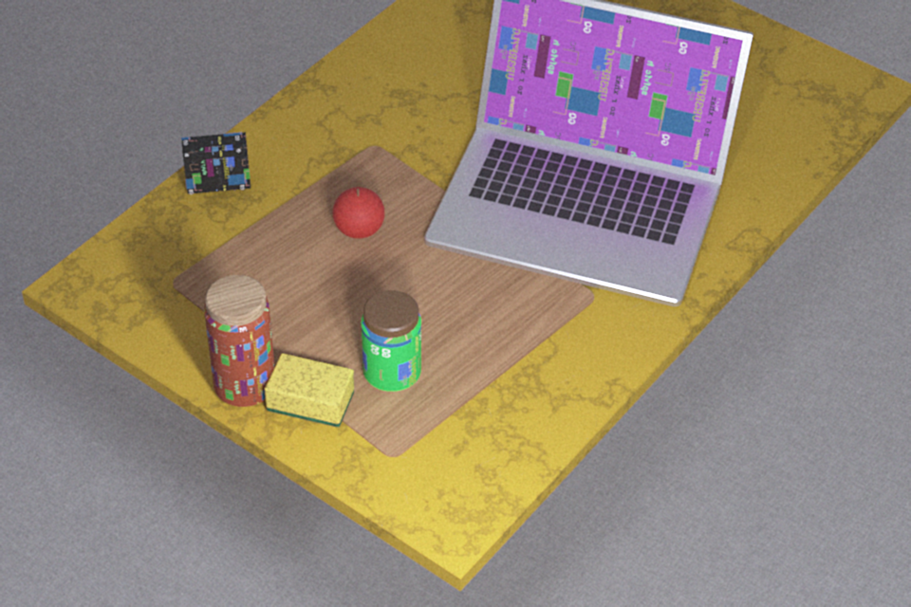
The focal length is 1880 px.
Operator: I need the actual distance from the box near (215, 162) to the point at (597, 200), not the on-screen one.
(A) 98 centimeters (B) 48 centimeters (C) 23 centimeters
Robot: B
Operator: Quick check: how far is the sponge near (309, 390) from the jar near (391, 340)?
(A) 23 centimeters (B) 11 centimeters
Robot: B
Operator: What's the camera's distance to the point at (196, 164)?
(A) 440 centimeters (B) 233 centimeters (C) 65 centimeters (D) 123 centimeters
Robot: B
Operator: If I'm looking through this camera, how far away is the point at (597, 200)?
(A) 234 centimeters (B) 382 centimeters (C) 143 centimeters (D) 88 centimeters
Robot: A
